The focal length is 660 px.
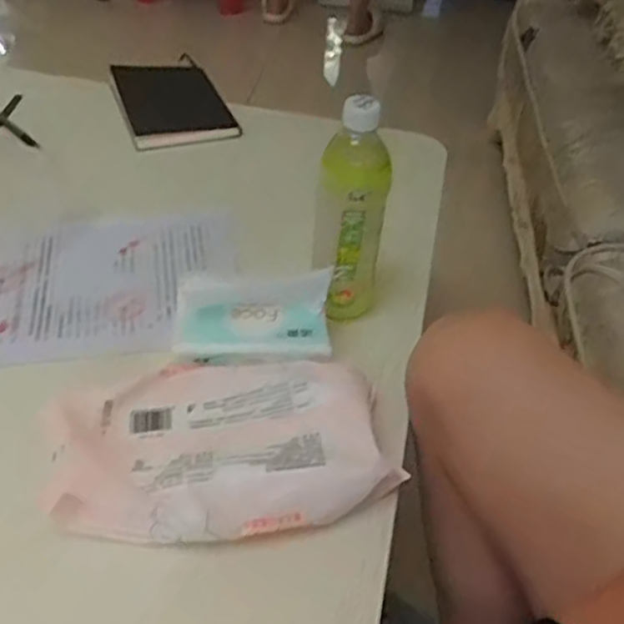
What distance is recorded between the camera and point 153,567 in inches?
20.07

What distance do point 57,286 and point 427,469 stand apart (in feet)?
1.293

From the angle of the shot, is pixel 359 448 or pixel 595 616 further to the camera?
pixel 359 448

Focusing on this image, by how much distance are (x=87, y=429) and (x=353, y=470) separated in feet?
0.661

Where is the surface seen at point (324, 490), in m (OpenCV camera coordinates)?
(0.009, 0.128, 0.479)

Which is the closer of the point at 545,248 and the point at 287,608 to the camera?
the point at 287,608

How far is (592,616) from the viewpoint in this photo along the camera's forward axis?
392mm

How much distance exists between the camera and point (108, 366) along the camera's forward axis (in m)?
0.556

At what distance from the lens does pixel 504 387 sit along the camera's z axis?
48.8cm

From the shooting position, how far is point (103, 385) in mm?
534

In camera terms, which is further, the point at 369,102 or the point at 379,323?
the point at 379,323

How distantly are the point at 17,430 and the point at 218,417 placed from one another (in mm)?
159

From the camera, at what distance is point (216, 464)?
482 mm

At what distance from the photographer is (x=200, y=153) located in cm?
84.6

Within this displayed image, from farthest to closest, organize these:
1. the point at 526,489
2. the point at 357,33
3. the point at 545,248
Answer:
the point at 357,33 > the point at 545,248 > the point at 526,489

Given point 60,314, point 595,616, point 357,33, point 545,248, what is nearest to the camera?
point 595,616

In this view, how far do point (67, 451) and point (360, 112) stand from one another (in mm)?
335

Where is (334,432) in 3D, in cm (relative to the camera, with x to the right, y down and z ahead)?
(1.7, 9.1, 50.1)

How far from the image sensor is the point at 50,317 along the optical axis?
24.67 inches

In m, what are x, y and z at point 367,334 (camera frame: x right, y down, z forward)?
(0.055, 0.023, 0.658)

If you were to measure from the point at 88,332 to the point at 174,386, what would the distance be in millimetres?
139

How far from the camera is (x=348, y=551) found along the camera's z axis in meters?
0.489

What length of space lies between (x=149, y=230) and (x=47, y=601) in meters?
0.374
